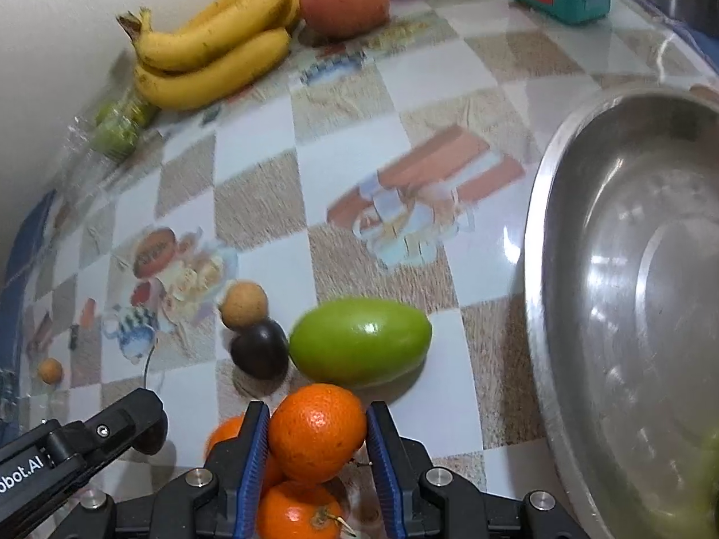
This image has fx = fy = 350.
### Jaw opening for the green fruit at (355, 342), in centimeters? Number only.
3.5

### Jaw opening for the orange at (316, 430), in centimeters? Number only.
2.9

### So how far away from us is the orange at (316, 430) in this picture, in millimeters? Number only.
106

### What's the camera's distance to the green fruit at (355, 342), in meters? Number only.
0.130

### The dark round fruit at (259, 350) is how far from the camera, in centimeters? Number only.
16.0

